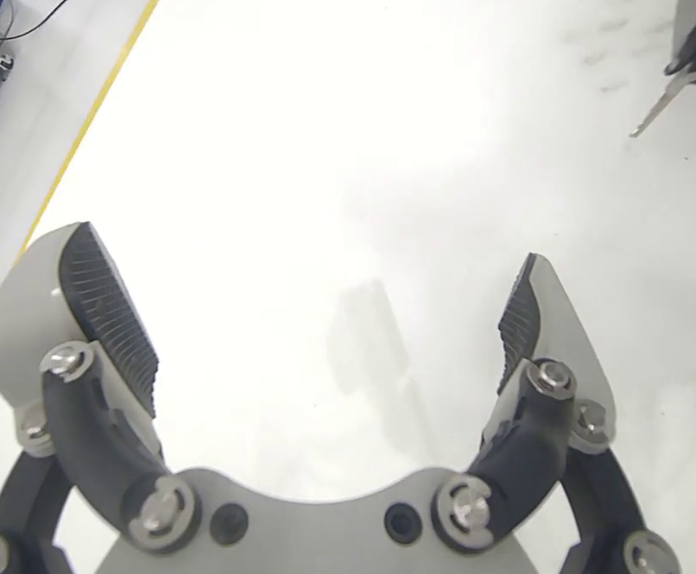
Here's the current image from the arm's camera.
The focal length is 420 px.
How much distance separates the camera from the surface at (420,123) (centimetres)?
Its depth is about 21.3 cm.
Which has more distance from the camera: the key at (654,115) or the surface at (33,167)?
Looks like the surface at (33,167).
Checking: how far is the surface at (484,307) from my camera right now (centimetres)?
I'd estimate 19.2 cm.
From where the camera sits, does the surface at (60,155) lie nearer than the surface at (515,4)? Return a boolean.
false
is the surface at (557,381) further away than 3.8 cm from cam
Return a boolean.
true
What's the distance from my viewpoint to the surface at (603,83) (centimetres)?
Around 17.4 cm.
